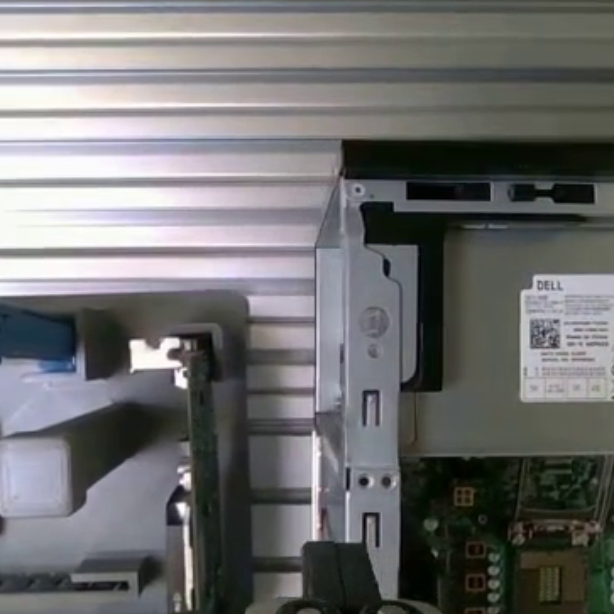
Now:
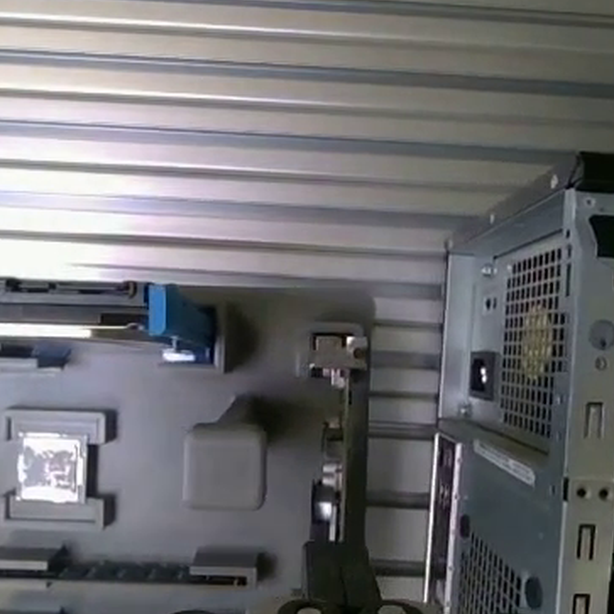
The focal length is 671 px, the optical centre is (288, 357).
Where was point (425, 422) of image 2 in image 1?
[306, 416]
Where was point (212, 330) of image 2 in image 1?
[72, 339]
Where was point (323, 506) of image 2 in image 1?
[179, 507]
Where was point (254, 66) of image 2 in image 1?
[113, 73]
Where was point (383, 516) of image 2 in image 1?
[270, 513]
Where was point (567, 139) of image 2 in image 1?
[430, 126]
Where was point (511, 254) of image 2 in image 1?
hidden
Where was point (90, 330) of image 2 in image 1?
out of view
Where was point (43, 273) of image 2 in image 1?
out of view
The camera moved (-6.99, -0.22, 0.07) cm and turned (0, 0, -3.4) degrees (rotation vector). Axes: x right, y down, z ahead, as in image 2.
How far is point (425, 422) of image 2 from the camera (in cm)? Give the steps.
In image 1: (306, 416)
Lens distortion: small
With the camera's turn undone = (306, 416) rotated by (0, 0, 3.4) degrees = (302, 417)
Disparity in x = 302 - 425 = -123 px
Pixels from centre = 302 - 288 = 14 px
Depth = (focal length * move right - pixels from centre * move ahead) / disparity = (671 * (-6.99) - 14 * 0.07) / (-123) = (-4690.29 - 0.98) / (-123) = -4691.27 / (-123) = 38.1 cm
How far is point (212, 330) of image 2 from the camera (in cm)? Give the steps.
In image 1: (72, 339)
Lens distortion: small
With the camera's turn undone = (72, 339) rotated by (0, 0, 3.4) degrees = (73, 326)
Disparity in x = 73 - 212 = -139 px
Pixels from centre = 73 - 288 = -215 px
Depth = (focal length * move right - pixels from centre * move ahead) / disparity = (671 * (-6.99) - (-215) * 0.07) / (-139) = (-4690.29 - (-15.05)) / (-139) = -4675.24 / (-139) = 33.6 cm
